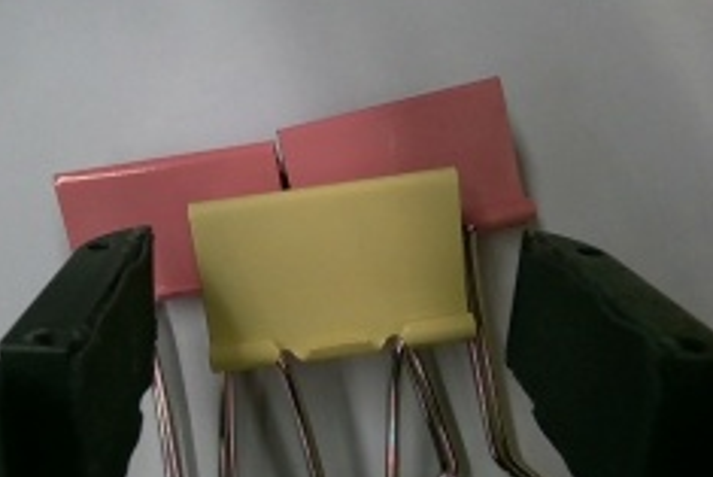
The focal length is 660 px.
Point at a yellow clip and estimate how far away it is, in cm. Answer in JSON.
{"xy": [329, 262], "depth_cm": 10.0}
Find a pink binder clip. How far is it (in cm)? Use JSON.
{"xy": [138, 192], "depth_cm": 11.8}
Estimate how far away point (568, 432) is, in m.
0.079
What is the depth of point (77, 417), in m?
0.065
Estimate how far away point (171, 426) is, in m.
0.121
